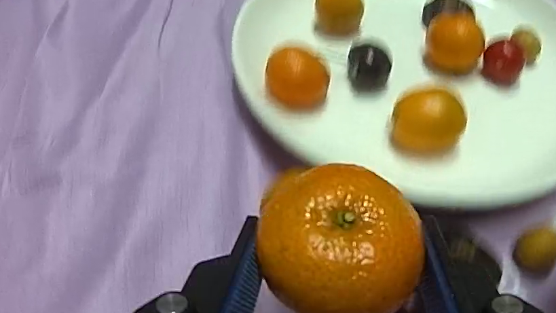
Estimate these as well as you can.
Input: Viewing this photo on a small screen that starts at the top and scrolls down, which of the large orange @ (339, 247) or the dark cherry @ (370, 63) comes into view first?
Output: The dark cherry
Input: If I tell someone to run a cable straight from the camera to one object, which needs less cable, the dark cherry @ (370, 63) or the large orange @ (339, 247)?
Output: The large orange
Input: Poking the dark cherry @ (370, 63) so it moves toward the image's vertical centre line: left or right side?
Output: Right
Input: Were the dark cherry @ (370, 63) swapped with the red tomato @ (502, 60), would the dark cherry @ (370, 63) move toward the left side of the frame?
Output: No
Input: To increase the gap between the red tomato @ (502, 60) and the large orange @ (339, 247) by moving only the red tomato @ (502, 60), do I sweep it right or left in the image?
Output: Right
